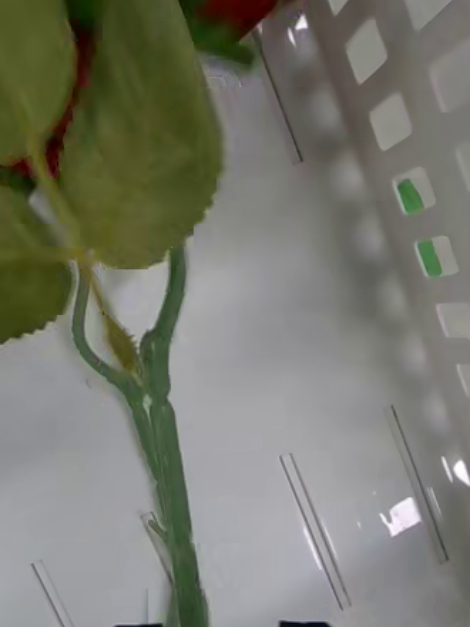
i need the depth for the spot at pixel (343,99) Answer: About 21.6cm
Give the depth of the spot at pixel (449,275) relative to the camera. Answer: About 20.1cm
From the camera, how far is the spot at pixel (195,278)? Answer: About 21.5cm
Depth estimate for the spot at pixel (204,572), please. Answer: About 21.6cm
